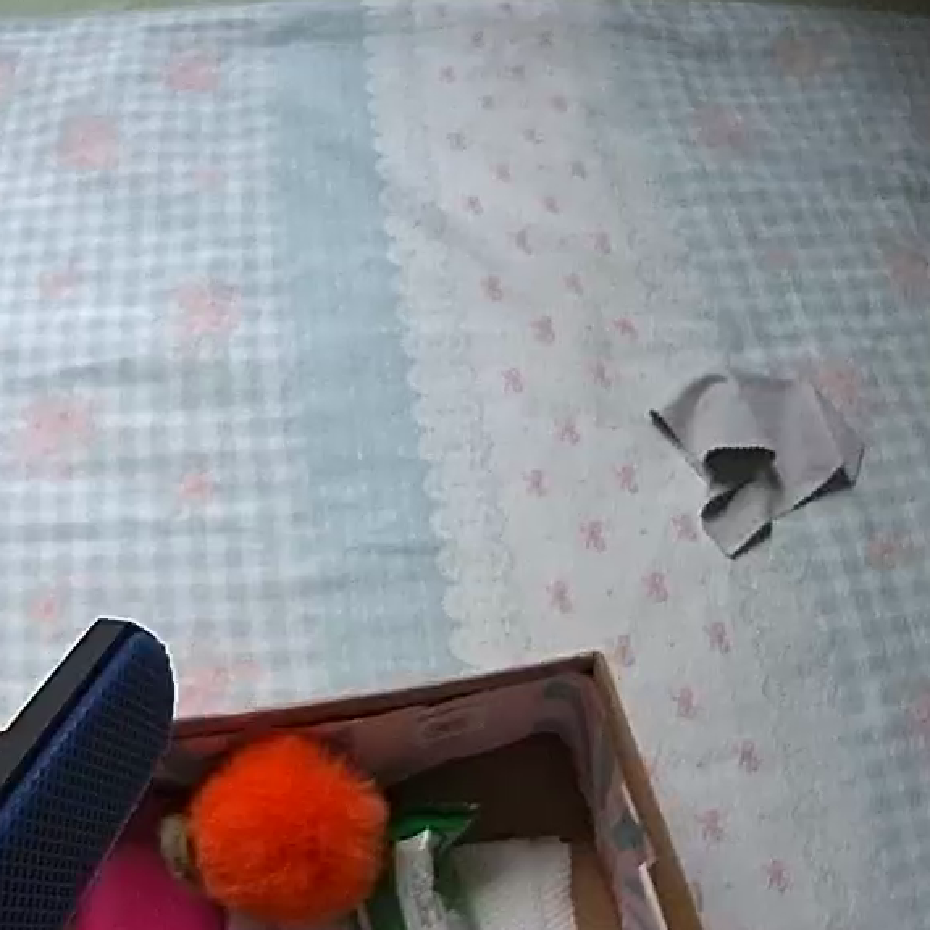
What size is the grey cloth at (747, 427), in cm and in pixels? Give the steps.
Actual span ≈ 8.5 cm
Opposite edges: (712, 371), (797, 505)
Span in the image = √((797 - 712)² + (505 - 371)²) = 159 px
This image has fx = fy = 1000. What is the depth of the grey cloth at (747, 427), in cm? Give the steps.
Distance from the camera = focal length × actual span / span in the image = 1000 × 8.5 / 159 = 53.5 cm
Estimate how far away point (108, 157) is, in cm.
57.4
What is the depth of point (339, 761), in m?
0.334
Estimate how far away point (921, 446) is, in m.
0.546
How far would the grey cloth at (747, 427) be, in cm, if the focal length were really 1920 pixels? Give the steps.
Distance from the camera = focal length × actual span / span in the image = 1920 × 8.5 / 159 = 102.6 cm
